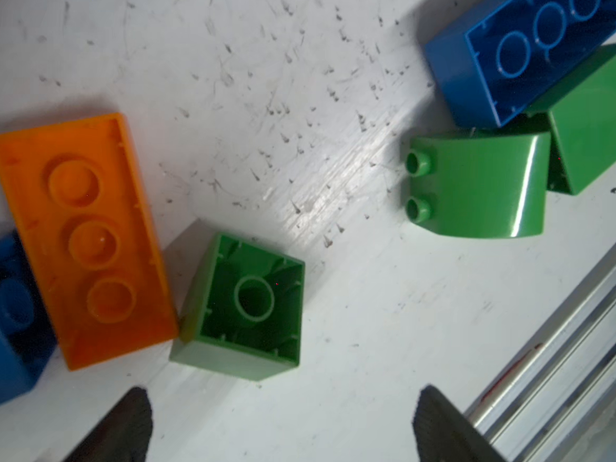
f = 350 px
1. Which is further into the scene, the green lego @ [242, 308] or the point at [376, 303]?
The point at [376, 303]
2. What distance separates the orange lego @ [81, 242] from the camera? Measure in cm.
Around 9.4 centimetres
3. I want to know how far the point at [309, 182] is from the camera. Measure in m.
Around 0.125 metres
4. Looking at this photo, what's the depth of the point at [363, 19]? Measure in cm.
Around 11.6 centimetres
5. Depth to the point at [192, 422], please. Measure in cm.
Around 13.4 centimetres
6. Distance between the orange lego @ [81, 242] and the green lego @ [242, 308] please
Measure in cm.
Around 4.8 centimetres
